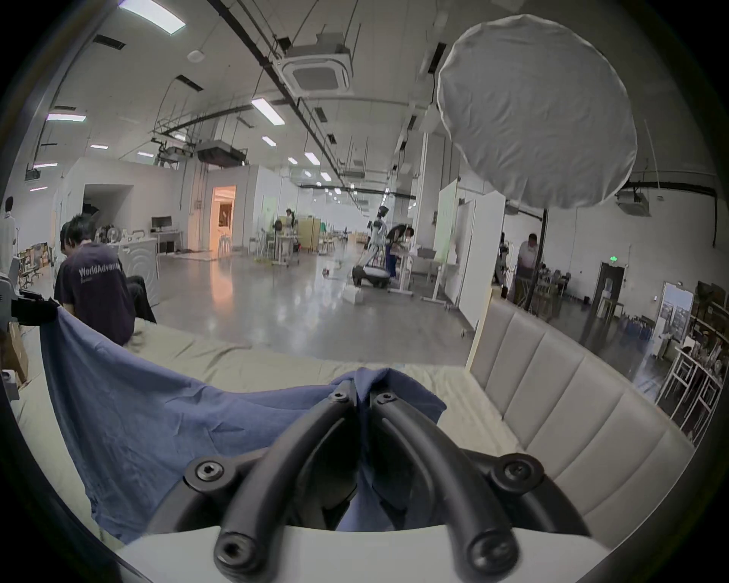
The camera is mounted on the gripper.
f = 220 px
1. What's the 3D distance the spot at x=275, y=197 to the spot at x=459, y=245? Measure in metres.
6.23
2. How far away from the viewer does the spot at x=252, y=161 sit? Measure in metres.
5.87
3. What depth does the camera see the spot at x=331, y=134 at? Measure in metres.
5.89
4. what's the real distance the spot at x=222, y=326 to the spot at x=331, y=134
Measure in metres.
6.86
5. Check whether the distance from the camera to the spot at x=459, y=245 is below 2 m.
No
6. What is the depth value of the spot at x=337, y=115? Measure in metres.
5.04
